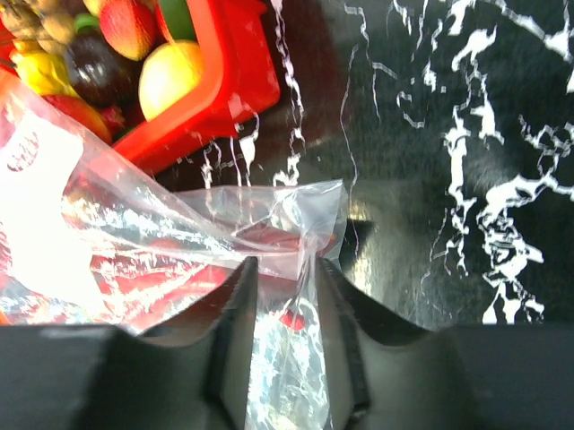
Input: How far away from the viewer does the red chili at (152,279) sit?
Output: About 22.1cm from the camera.
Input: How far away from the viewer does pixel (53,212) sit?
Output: Somewhere near 20.3cm.
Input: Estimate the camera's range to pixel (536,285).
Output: Around 17.3cm.
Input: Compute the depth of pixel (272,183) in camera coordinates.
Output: I'd estimate 25.6cm.
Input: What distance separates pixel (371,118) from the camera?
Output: Pixel (371,118) sits about 21.1cm away.
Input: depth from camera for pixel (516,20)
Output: About 16.6cm from the camera.
